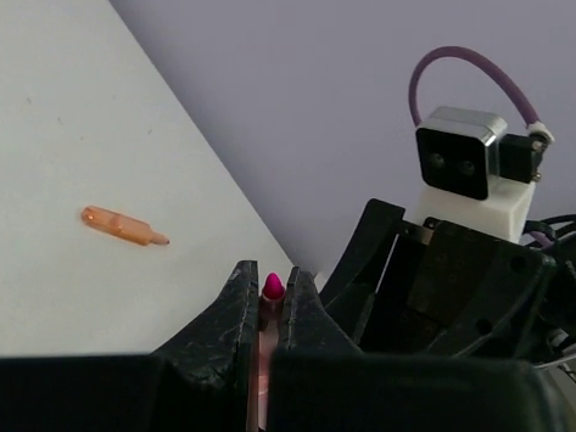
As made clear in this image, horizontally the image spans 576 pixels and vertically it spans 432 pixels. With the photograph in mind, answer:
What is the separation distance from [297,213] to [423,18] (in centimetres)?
36.2

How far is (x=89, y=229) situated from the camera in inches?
19.56

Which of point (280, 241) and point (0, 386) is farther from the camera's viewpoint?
point (280, 241)

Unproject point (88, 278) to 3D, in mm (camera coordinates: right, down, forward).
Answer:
(-193, 60, 464)

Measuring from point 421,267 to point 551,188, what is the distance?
1.794 ft

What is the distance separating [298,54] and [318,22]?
0.180 feet

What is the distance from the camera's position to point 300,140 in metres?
0.792

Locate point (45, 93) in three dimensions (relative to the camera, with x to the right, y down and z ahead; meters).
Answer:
(-0.277, -0.140, 0.550)

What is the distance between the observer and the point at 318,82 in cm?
75.4

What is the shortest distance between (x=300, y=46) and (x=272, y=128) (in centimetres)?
13.6

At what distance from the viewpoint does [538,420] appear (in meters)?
0.030

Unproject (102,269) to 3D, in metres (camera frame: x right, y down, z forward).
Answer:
(-0.187, 0.054, 0.484)

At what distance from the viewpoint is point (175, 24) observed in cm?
79.5

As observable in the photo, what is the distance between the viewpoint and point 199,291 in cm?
58.5

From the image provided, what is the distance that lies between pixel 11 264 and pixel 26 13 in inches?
14.01

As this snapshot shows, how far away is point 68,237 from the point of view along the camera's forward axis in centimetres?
47.0

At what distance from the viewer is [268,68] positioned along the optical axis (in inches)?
30.34

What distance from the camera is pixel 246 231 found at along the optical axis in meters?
0.744

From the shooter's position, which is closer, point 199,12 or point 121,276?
point 121,276

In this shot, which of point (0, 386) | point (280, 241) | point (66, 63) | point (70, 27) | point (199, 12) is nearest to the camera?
point (0, 386)

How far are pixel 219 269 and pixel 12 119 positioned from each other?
295mm

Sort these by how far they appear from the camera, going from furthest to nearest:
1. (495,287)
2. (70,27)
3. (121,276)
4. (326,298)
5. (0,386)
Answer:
(70,27), (121,276), (326,298), (495,287), (0,386)
